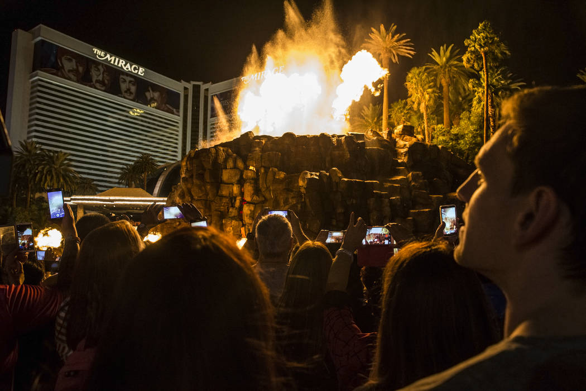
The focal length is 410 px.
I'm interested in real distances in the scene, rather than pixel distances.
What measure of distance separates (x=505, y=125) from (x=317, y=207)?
24.5m

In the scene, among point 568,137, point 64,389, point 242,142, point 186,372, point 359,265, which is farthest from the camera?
point 242,142

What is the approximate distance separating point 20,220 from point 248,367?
2178 inches

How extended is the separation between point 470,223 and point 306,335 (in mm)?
1936

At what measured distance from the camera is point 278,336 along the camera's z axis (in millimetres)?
2855

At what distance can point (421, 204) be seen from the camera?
2788cm

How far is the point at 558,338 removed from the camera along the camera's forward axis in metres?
0.88

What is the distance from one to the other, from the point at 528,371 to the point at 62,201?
19.5ft

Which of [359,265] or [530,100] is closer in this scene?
[530,100]

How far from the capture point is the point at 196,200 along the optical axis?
29531mm

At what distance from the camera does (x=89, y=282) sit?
2539 millimetres

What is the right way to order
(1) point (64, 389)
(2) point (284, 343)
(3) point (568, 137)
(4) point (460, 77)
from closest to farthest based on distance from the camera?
(3) point (568, 137), (1) point (64, 389), (2) point (284, 343), (4) point (460, 77)

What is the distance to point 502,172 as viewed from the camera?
3.53 ft

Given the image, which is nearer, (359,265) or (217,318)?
(217,318)

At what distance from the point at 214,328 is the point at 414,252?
42.3 inches

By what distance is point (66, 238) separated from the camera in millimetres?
3820

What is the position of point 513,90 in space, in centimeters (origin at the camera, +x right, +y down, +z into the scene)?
(2229, -1057, 4159)

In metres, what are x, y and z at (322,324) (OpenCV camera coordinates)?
(0.21, 0.91, 2.89)

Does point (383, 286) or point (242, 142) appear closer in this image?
point (383, 286)

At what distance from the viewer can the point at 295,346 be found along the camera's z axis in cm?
296

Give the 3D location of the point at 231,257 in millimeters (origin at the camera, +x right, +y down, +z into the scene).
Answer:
(-217, 217, 1449)

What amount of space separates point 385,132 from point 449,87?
869 inches

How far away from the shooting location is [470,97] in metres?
51.7
